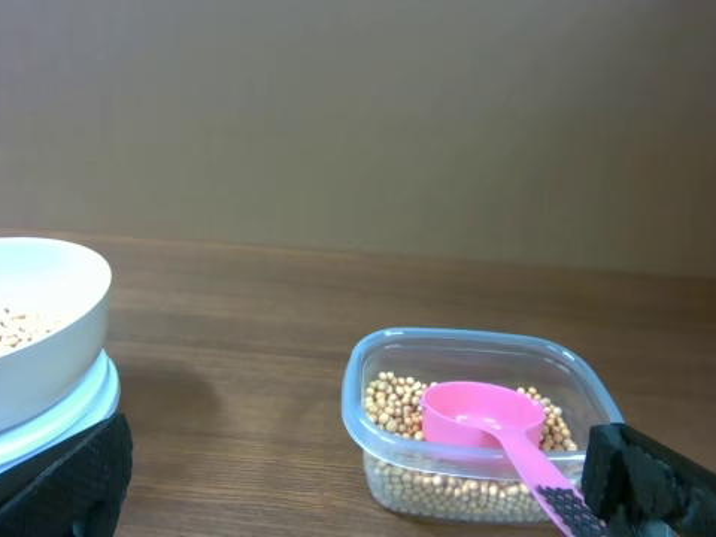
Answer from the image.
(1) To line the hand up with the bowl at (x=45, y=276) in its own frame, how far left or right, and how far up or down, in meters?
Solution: 0.243m left, 0.085m down.
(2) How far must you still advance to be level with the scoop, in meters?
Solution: 0.184m.
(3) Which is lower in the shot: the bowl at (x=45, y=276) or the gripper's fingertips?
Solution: The gripper's fingertips.
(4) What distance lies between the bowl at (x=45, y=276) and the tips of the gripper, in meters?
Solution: 0.361m.
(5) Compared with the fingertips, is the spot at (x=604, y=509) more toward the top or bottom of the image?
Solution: Bottom.
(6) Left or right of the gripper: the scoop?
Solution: Right.
